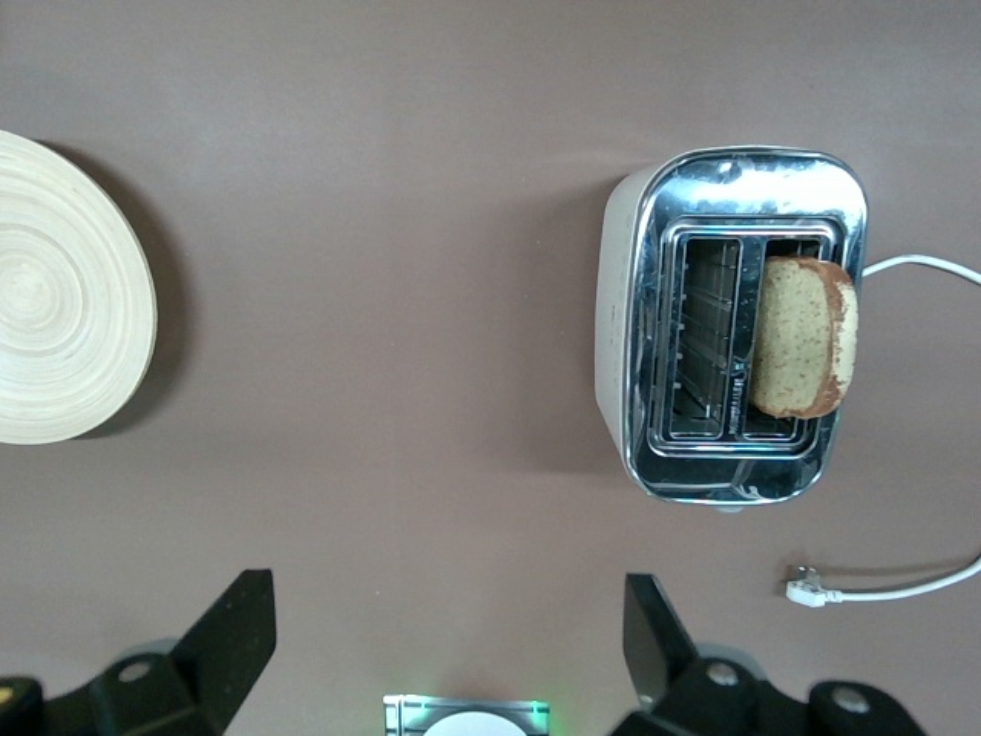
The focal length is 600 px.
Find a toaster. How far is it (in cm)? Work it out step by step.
Pixel: (693, 226)
Opposite edges: (708, 503), (742, 147)
Span in pixels = √((742 − 708)² + (503 − 147)²) = 358 px
True span ≈ 24.1 cm
Distance from the camera = focal length × true span ÷ span in pixels = 600 × 24.1 ÷ 358 = 40.4 cm
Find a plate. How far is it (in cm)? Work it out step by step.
Pixel: (77, 284)
Opposite edges: (78, 169), (78, 434)
Span in pixels = 434 − 169 = 265 px
True span ≈ 26.1 cm
Distance from the camera = focal length × true span ÷ span in pixels = 600 × 26.1 ÷ 265 = 59.1 cm
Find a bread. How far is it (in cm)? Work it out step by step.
Pixel: (805, 341)
Opposite edges: (797, 415), (814, 260)
Span in pixels = √((814 − 797)² + (415 − 260)²) = 156 px
True span ≈ 9.9 cm
Distance from the camera = focal length × true span ÷ span in pixels = 600 × 9.9 ÷ 156 = 38.1 cm
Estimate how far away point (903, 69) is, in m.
0.515
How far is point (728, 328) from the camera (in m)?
0.403
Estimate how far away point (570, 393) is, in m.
0.599
